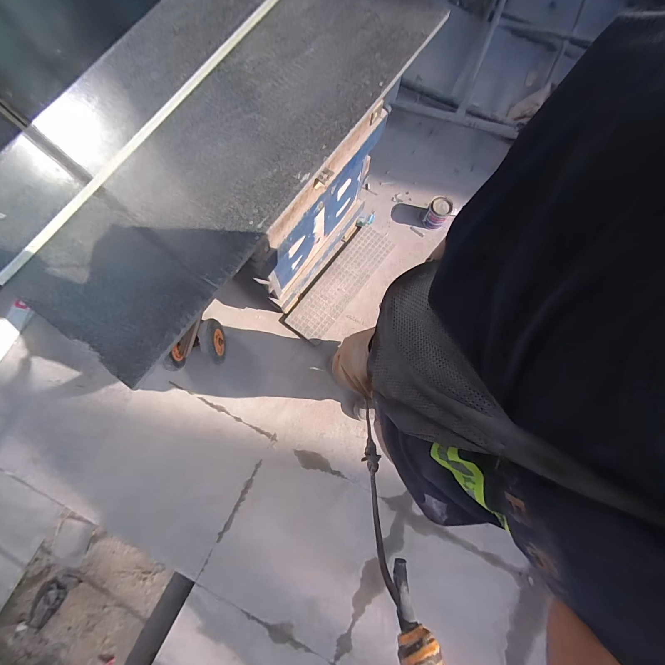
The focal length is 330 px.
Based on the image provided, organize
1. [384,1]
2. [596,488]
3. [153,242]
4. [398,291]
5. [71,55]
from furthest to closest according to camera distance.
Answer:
[71,55] → [384,1] → [153,242] → [398,291] → [596,488]

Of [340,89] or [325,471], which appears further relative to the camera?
[325,471]

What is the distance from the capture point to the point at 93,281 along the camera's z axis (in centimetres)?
69.1

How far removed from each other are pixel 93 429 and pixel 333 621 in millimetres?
1171

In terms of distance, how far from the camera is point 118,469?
1.234 meters

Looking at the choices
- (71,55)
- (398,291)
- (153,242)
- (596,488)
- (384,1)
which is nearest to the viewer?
(596,488)

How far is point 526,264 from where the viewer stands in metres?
0.212

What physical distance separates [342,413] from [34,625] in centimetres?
135.6

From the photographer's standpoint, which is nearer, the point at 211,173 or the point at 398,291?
the point at 398,291

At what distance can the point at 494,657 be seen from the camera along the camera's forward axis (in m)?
1.172

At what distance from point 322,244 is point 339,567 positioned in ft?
4.000

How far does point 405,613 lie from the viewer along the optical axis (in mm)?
267

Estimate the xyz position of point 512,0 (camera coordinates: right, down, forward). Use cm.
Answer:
(78.9, -145.8, 143.5)

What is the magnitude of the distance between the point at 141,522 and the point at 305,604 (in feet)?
2.243

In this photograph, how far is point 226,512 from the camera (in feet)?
4.167

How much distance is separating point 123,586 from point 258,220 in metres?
1.485

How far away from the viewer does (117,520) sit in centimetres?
120.0

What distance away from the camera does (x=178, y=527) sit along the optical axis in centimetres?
124.2

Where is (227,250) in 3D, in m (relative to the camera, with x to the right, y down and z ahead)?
(-0.228, -0.178, 0.708)

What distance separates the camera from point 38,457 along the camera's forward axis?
1.259 metres

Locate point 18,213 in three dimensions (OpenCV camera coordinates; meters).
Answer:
(-0.686, -0.260, 0.712)

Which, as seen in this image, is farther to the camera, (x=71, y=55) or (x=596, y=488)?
(x=71, y=55)

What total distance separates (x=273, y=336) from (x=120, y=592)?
1139 mm
